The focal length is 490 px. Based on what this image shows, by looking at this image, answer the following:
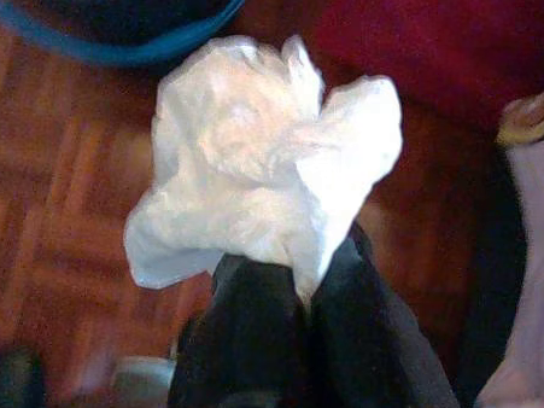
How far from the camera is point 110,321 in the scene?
2.110ft

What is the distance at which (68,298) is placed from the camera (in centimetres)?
64.5

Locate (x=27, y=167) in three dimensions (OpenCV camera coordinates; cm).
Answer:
(-32.5, -4.9, 65.3)

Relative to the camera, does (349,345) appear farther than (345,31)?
No

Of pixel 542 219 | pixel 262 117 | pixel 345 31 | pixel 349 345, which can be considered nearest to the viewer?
pixel 349 345

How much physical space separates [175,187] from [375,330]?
5.4 cm

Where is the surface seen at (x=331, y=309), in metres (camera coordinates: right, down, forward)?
(0.008, 0.014, 0.065)

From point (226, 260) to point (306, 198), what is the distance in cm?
1.7

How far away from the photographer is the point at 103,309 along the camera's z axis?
0.644m

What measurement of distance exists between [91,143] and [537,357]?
564 mm

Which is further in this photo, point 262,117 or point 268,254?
point 262,117

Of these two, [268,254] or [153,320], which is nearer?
[268,254]

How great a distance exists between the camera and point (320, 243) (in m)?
0.071

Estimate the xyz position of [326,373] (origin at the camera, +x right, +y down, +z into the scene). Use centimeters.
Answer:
(0.7, 2.1, 6.1)

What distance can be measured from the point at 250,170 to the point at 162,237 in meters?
0.026

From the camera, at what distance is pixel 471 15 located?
0.522m

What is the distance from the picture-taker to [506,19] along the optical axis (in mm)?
506

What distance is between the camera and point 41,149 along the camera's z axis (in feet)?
2.145

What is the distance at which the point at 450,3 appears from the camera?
0.520m

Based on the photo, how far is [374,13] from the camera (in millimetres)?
592

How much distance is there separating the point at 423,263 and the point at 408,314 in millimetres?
619

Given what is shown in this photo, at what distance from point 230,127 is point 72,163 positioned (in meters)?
0.615

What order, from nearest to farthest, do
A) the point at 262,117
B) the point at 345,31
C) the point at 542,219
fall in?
1. the point at 262,117
2. the point at 542,219
3. the point at 345,31
